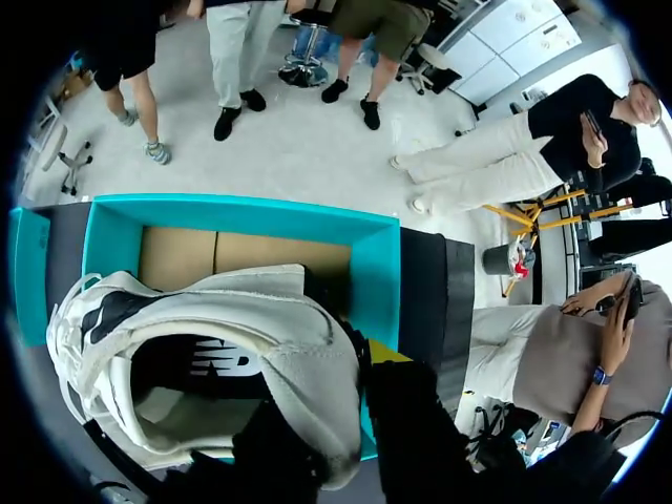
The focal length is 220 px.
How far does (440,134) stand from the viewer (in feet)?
5.232

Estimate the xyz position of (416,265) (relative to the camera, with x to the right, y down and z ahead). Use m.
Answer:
(0.119, 0.013, 0.404)

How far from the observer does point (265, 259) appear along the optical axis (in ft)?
0.991

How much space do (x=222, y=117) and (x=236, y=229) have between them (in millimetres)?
1155

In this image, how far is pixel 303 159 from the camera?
1148mm

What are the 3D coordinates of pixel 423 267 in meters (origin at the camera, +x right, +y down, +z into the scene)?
(0.136, 0.017, 0.410)

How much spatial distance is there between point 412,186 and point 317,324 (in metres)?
1.459

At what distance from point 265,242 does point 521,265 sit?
1.683 m

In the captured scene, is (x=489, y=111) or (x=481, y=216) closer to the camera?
(x=481, y=216)

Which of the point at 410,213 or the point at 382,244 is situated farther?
the point at 410,213

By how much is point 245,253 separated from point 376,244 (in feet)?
0.611

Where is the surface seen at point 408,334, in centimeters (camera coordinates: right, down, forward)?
(10.4, 14.1, 38.5)

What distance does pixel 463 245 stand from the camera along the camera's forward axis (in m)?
0.460

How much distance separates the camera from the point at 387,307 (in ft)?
0.766

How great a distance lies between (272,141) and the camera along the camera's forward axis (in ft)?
3.576

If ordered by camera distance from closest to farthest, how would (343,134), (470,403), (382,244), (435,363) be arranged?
(382,244) < (435,363) < (343,134) < (470,403)

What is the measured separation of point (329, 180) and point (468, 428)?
2436 millimetres

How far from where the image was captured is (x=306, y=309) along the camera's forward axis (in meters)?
0.091

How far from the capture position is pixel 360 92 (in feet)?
4.433

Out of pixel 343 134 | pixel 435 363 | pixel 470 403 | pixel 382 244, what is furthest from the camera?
pixel 470 403

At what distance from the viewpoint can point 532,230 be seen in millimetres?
1333

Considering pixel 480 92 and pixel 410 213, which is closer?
pixel 410 213

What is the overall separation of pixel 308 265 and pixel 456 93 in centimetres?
278.8
